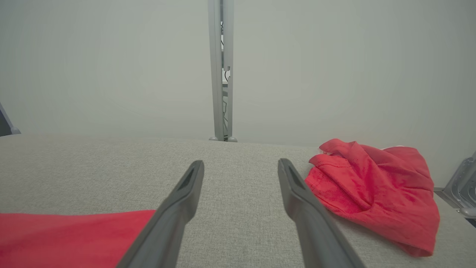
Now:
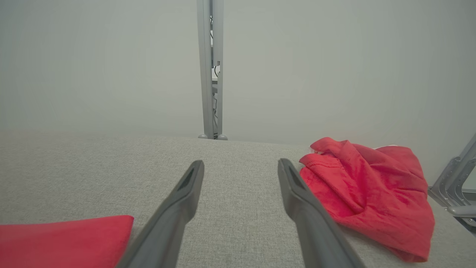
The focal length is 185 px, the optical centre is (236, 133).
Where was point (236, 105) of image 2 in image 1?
[245, 108]
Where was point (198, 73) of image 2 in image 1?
[209, 78]
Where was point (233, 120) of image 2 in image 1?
[242, 122]
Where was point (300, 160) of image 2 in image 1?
[310, 161]
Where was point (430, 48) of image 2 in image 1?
[439, 49]
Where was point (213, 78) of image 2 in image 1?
[223, 81]
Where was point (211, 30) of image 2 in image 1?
[222, 35]
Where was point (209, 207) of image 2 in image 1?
[225, 204]
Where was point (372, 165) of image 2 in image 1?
[379, 165]
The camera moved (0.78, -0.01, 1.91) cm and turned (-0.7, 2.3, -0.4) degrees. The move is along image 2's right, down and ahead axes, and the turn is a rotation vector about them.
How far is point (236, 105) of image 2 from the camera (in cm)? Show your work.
In image 1: (245, 108)
Lens distortion: small
Corrected for the turn = (245, 108) rotated by (0.7, -2.3, 0.4) degrees = (238, 106)
Parallax in x = 238 - 236 = 2 px, too small to triangulate
Depth: about 64.6 cm
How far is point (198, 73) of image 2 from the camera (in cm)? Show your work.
In image 1: (209, 78)
Lens distortion: small
Corrected for the turn = (209, 78) rotated by (0.7, -2.3, 0.4) degrees = (202, 75)
Parallax in x = 202 - 198 = 4 px, too small to triangulate
Depth: about 59.9 cm
